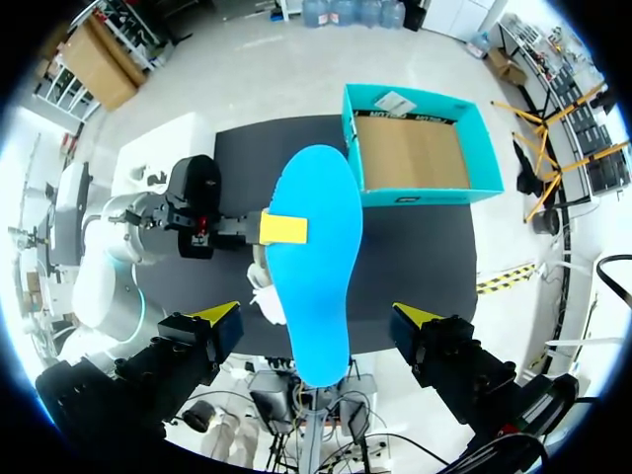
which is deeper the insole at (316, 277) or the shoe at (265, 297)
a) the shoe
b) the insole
a) the shoe
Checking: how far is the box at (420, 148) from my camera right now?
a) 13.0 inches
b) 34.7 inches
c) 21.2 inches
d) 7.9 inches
c) 21.2 inches
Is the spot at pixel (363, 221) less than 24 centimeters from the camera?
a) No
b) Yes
a) No
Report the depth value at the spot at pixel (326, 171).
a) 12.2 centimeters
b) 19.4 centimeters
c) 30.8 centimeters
b) 19.4 centimeters
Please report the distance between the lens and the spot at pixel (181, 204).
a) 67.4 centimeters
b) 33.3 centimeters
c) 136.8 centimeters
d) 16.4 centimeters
d) 16.4 centimeters
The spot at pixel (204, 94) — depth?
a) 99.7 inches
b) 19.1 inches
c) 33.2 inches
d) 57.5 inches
d) 57.5 inches
